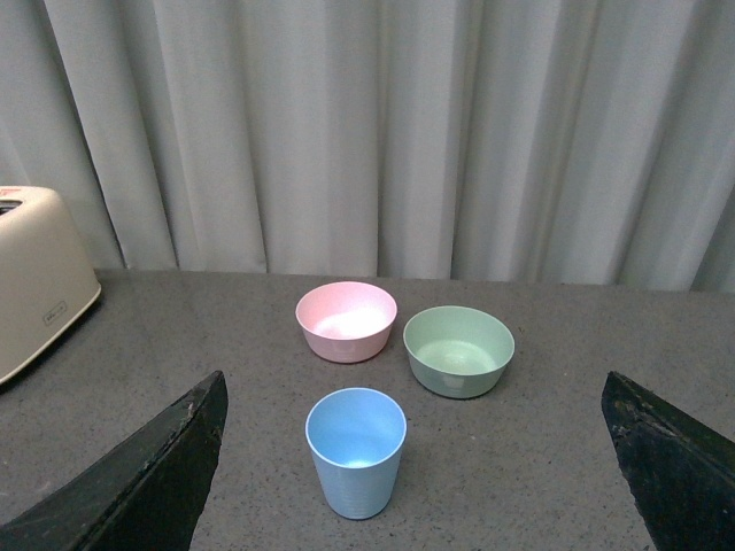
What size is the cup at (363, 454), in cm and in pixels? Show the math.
Real span ≈ 10.0 cm
Edge pixels: (343, 390), (381, 510)
Apparent span = sqrt((381 - 343)^2 + (510 - 390)^2) = 126 px
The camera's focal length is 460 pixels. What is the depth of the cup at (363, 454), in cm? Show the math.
Depth = focal length * real span / apparent span = 460 * 10.0 / 126 = 36.5 cm
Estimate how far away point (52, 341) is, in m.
0.552
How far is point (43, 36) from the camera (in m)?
0.557
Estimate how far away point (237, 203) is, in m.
0.655
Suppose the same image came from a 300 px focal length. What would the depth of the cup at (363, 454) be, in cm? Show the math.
Depth = focal length * real span / apparent span = 300 * 10.0 / 126 = 23.8 cm
